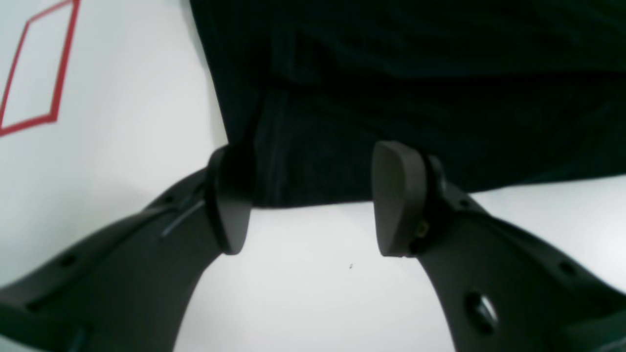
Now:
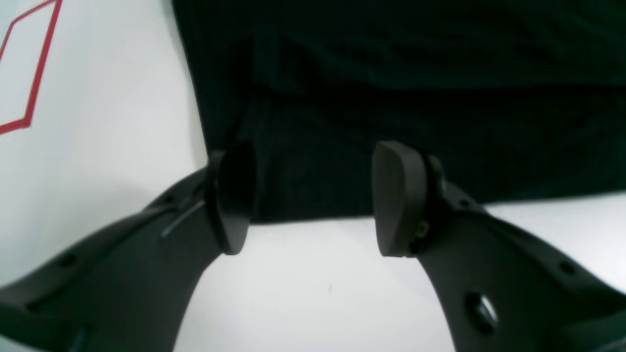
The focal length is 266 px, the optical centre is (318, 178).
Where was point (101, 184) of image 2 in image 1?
[126, 175]
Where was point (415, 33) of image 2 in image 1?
[429, 23]
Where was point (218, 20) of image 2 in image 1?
[234, 16]
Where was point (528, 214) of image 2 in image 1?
[545, 196]
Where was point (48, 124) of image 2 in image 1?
[73, 119]
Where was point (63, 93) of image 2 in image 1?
[86, 90]
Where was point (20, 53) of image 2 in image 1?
[42, 52]
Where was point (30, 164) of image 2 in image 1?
[56, 158]
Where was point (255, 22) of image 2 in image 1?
[270, 16]
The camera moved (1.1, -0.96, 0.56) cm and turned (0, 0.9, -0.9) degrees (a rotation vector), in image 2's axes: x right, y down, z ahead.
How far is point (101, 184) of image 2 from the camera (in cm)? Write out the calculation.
Same point in image 1: (126, 175)
Lens distortion: small
Corrected for the turn = (126, 175) rotated by (0, -0.9, 0.9) degrees = (120, 172)
Disparity in x = 120 - 101 = 19 px
Pixels from centre = 120 - 318 = -198 px
Depth = (focal length * move right - pixels from centre * move ahead) / disparity = (266 * 1.1 - (-198) * 0.56) / 19 = (292.6 - (-110.88)) / 19 = 403.48 / 19 = 21.2 cm
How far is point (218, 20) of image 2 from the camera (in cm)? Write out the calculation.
Same point in image 1: (234, 16)
Lens distortion: small
Corrected for the turn = (234, 16) rotated by (0, -0.9, 0.9) degrees = (232, 14)
Disparity in x = 232 - 218 = 14 px
Pixels from centre = 232 - 318 = -86 px
Depth = (focal length * move right - pixels from centre * move ahead) / disparity = (266 * 1.1 - (-86) * 0.56) / 14 = (292.6 - (-48.16)) / 14 = 340.76 / 14 = 24.3 cm
